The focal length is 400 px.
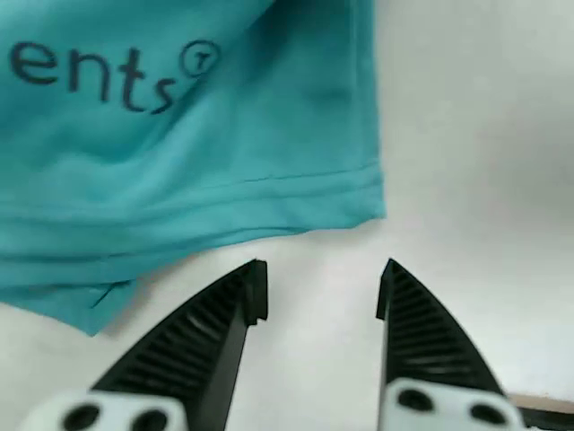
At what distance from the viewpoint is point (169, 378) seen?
3.29 inches

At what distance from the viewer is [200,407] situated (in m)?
0.078

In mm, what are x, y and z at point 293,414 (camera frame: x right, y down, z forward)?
(3, 93, 189)

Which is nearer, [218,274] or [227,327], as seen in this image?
[227,327]

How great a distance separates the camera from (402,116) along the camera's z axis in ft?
0.478

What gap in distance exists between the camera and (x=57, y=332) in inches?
7.34

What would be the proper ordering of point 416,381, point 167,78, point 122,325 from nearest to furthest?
point 416,381
point 167,78
point 122,325

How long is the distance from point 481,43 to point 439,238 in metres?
0.070

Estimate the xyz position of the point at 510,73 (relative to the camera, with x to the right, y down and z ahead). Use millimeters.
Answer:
(76, -48, 138)

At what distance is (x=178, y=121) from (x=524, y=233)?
5.36 inches

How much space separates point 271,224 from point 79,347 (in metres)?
0.110

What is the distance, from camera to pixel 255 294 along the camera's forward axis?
12.3 cm

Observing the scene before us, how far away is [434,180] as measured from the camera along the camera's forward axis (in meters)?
0.151

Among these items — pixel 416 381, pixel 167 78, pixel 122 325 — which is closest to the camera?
pixel 416 381

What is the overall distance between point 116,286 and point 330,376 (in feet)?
0.332

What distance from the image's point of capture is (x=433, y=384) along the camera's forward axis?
79 millimetres

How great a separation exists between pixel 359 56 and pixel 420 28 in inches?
0.86

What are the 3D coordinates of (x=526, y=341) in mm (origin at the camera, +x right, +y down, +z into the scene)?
(99, 52, 167)

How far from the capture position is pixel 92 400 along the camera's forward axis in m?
0.073

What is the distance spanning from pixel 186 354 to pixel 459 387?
5.7 cm

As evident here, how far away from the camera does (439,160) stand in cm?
14.9

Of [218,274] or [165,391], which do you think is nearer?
[165,391]
